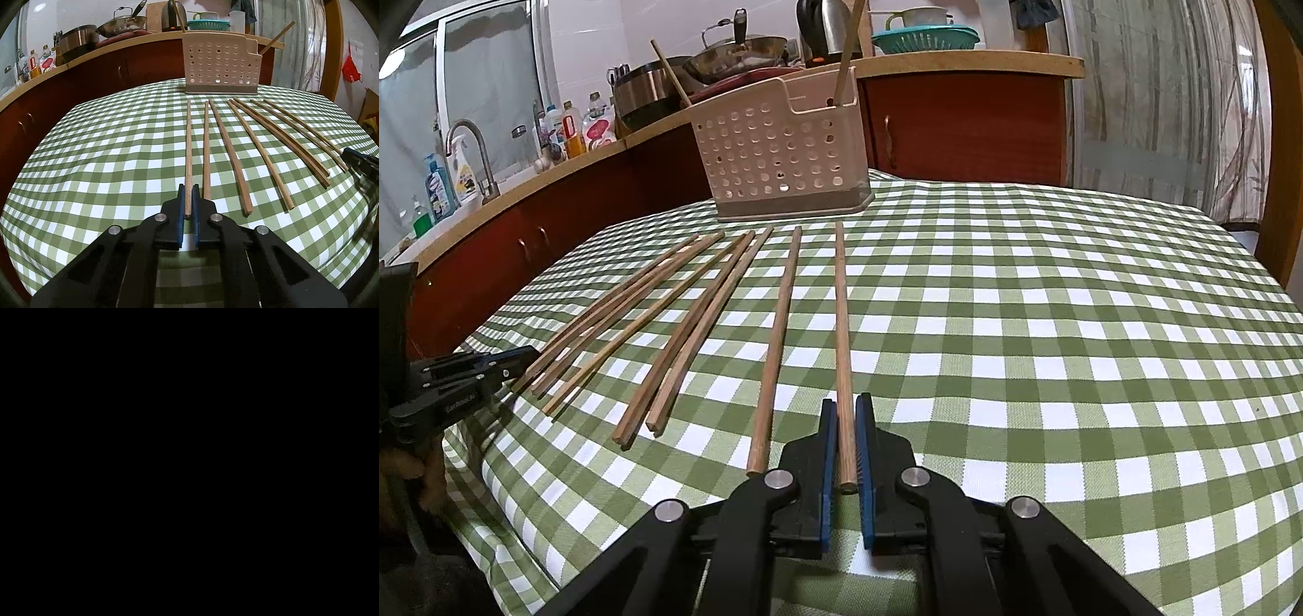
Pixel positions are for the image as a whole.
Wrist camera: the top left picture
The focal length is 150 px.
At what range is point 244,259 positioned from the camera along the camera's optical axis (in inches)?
1.80

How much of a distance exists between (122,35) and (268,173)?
0.863 meters

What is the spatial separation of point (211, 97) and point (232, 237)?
30.0 cm

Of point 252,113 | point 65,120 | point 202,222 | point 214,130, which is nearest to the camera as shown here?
point 202,222

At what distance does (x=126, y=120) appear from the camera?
242 mm

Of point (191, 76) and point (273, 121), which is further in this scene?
point (191, 76)

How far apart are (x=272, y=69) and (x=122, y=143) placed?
786 mm

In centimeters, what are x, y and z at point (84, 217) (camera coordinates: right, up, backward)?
(-10.3, -6.3, -10.8)

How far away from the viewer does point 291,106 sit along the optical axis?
0.928 feet

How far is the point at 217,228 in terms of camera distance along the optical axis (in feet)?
0.228

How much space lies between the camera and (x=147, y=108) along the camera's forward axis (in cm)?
27.6

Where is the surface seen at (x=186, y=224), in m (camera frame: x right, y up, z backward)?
(-0.002, -0.057, -0.110)

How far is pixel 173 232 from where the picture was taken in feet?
0.219

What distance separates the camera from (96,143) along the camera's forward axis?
199 millimetres

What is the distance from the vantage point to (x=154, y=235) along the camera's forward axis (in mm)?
62

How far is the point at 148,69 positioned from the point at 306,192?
709 millimetres

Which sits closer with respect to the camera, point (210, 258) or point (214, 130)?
point (210, 258)
